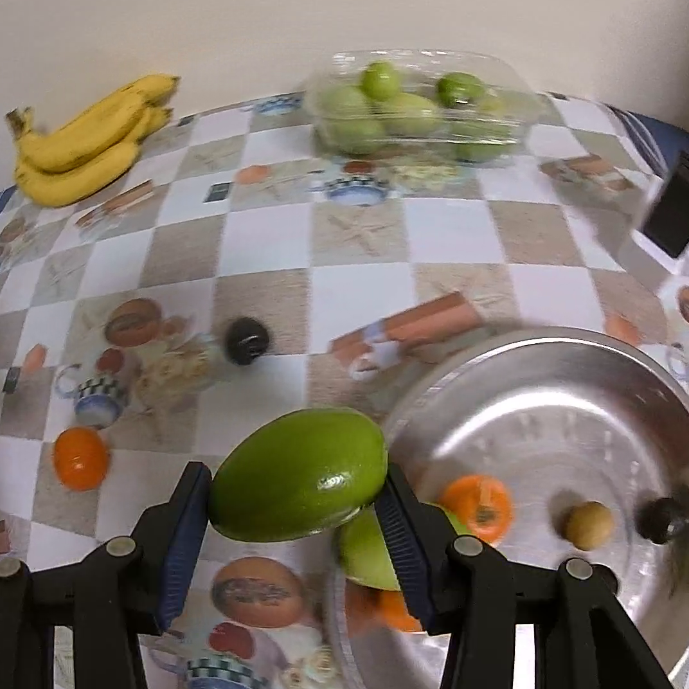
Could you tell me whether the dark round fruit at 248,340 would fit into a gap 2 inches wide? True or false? True.
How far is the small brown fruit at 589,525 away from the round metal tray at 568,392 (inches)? 3 inches.
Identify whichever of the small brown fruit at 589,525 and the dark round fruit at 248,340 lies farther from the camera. The dark round fruit.
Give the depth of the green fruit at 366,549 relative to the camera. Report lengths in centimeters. 14 centimeters.
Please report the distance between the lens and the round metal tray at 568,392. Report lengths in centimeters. 18 centimeters.
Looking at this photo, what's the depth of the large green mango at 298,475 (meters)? 0.10 meters.
